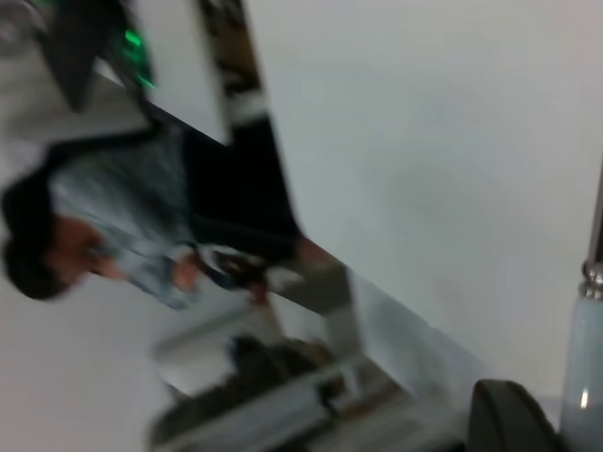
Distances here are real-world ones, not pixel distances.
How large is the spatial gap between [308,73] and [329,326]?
3.700 ft

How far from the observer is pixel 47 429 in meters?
2.73

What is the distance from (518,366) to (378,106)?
0.761ft

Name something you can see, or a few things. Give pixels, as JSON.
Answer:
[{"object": "person", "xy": [94, 238]}]

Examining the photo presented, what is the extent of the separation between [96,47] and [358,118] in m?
1.23

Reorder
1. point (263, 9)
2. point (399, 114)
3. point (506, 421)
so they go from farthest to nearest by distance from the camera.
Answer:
point (263, 9)
point (399, 114)
point (506, 421)

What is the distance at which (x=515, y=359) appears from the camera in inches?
20.73

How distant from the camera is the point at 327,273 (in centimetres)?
192.3

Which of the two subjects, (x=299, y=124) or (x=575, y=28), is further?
(x=299, y=124)

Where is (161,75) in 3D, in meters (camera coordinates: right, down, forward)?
(-0.288, -0.310, 1.406)

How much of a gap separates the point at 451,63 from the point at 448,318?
22.7cm

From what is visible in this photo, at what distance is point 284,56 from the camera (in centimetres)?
67.7

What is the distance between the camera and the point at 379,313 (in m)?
1.23

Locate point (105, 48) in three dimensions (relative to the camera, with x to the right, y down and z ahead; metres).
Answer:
(-0.468, -0.424, 1.634)

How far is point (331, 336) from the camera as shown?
1712 millimetres

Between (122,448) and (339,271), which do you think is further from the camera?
(122,448)

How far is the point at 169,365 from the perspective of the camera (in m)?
2.73

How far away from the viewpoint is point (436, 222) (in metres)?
0.55
